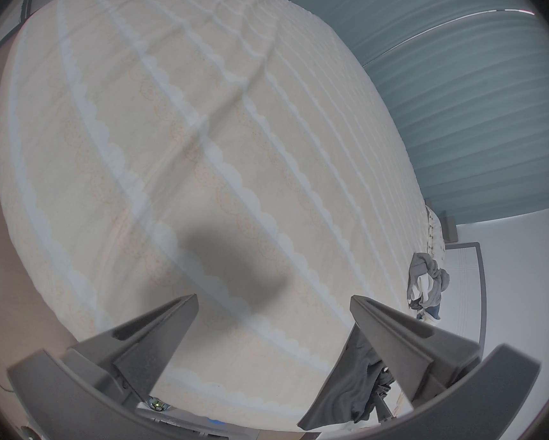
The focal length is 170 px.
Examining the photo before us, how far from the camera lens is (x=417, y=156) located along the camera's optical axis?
1106mm

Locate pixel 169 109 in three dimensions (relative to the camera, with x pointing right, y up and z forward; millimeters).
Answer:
(-96, 100, 117)

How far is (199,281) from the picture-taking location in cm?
11.8

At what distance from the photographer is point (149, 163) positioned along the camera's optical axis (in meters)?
0.11

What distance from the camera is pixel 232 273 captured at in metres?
0.13

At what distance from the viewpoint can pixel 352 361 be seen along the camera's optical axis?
201 mm

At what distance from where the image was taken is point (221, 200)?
0.14 meters

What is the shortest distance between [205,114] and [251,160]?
2.53 inches

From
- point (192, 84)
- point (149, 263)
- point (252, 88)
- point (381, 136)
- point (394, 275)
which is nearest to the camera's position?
point (149, 263)

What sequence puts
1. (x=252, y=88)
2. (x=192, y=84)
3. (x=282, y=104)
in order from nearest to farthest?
(x=192, y=84)
(x=252, y=88)
(x=282, y=104)

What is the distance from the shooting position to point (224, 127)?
0.15 meters

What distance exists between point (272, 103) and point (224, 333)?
0.26m

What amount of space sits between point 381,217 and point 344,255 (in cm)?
19.5

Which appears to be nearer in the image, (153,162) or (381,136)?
(153,162)

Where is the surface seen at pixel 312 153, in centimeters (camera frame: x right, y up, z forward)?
(5.4, 9.3, 22.0)

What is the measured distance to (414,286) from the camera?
0.44 meters

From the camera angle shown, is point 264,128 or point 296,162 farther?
point 296,162

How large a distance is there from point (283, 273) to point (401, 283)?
469mm

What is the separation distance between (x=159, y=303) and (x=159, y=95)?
0.18 metres

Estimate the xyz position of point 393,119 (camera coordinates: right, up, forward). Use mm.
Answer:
(988, 832, 1060)

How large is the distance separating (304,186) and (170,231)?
153mm

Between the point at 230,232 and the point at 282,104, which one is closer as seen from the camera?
the point at 230,232

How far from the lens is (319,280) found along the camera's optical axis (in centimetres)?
19.4
